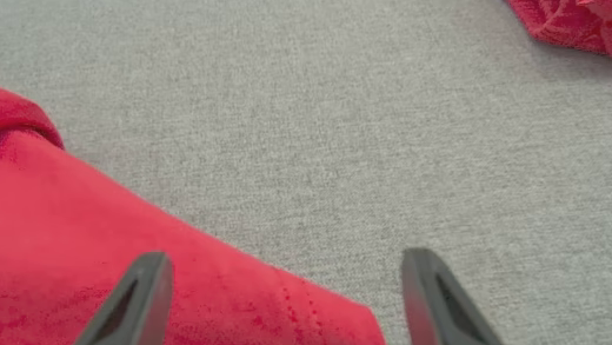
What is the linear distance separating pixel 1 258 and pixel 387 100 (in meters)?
0.162

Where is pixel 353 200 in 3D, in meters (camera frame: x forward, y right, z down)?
(0.206, 0.016, 0.010)

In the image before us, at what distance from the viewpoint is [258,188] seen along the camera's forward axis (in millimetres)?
212

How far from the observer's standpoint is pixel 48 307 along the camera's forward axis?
0.469 ft

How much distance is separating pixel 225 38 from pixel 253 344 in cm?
19.7

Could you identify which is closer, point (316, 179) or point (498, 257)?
point (498, 257)

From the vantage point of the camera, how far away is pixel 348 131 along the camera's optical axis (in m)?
0.235

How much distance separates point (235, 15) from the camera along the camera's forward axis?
12.46 inches

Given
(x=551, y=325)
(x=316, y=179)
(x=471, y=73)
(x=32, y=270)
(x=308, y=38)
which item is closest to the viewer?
(x=32, y=270)

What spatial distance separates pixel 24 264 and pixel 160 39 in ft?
0.578

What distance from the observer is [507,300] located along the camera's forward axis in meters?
0.176

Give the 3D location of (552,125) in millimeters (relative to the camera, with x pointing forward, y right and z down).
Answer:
(236, 95, -18)

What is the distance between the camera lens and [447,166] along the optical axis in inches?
8.60

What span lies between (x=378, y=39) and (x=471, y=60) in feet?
0.147

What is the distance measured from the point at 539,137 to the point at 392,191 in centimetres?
6.5

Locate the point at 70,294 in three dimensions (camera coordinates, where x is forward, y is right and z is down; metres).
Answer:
(0.143, -0.060, 0.031)

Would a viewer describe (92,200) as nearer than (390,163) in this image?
Yes

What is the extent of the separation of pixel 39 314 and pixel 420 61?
19.5 centimetres

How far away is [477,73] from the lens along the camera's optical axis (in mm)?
264

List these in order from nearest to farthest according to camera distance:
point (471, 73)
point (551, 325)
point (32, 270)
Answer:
point (32, 270)
point (551, 325)
point (471, 73)

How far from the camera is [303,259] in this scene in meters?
0.188

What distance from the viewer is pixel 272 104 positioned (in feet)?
0.820
